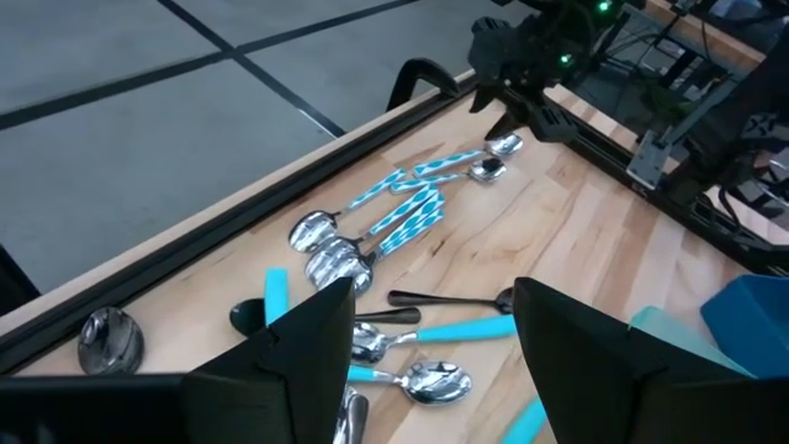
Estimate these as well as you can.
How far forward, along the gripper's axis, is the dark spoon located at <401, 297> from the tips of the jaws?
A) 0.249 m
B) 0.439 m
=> A) 0.249 m
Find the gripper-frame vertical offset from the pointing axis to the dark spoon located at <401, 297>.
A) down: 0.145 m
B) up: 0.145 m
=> A) down: 0.145 m
